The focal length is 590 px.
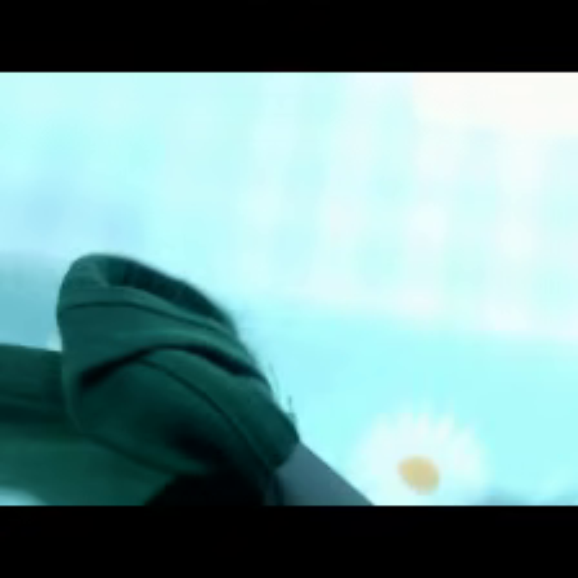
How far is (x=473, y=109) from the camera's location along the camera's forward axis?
22.80 inches

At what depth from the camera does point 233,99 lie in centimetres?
58.9

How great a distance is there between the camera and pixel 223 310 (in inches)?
21.37

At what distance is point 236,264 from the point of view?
552 millimetres

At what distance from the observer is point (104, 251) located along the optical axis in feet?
1.828

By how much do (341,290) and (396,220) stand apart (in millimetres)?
86

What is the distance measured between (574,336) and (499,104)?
0.236 metres

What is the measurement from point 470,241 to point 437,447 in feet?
0.635

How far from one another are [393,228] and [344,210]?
4.9cm

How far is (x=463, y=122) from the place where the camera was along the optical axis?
57.7cm

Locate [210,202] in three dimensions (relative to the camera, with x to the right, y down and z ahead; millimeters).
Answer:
(-39, -114, 566)

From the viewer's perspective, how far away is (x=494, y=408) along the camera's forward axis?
512 millimetres

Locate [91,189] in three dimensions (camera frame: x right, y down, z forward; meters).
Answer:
(-0.153, -0.128, 0.571)

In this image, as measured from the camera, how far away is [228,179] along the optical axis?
0.571 meters

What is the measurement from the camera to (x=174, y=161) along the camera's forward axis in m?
0.575

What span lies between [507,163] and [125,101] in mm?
377

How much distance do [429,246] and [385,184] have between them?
0.073m

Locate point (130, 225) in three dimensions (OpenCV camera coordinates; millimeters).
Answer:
(-114, -91, 562)
